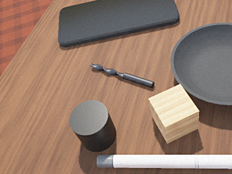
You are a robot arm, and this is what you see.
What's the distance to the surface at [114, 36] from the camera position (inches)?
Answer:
Approx. 13.1 in.
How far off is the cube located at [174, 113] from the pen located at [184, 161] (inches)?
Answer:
Approx. 1.5 in.
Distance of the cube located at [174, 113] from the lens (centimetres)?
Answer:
Approx. 22.4 cm.
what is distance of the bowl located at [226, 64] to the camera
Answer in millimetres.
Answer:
Approx. 275 mm.
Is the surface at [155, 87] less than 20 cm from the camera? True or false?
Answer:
False.
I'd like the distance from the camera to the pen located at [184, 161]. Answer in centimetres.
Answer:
Approx. 22.1 cm.
